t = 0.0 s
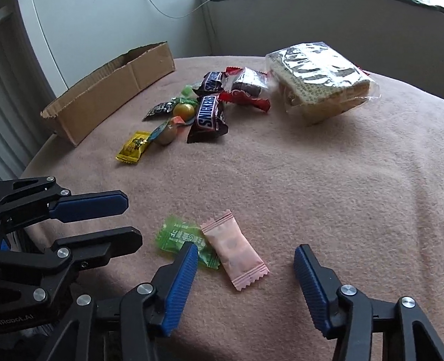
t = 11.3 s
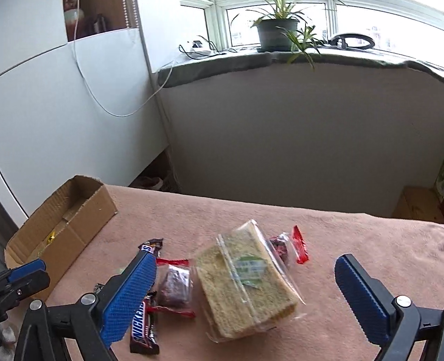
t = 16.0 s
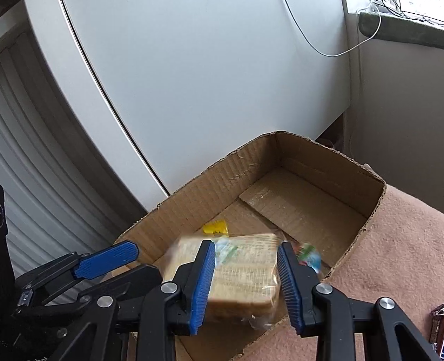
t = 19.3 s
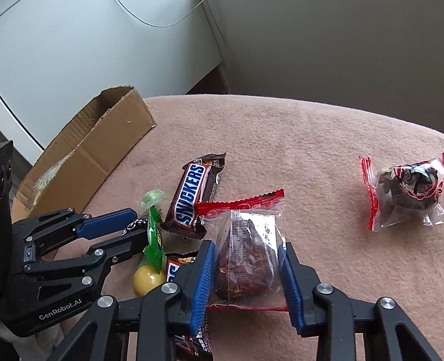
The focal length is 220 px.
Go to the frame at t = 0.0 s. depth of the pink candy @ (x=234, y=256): 0.122 metres
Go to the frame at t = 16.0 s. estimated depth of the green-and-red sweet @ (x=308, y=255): 0.182 metres
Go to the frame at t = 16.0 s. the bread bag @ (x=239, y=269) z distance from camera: 0.162 metres
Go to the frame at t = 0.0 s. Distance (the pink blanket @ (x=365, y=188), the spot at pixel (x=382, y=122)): 0.110 metres
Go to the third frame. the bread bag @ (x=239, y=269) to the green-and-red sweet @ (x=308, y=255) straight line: 0.070 metres
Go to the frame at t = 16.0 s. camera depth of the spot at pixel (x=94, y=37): 0.165 metres
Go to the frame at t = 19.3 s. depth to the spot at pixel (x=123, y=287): 0.152 metres
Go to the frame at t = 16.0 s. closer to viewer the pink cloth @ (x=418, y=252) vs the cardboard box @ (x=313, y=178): The pink cloth
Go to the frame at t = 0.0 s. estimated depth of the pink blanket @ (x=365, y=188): 0.135 metres
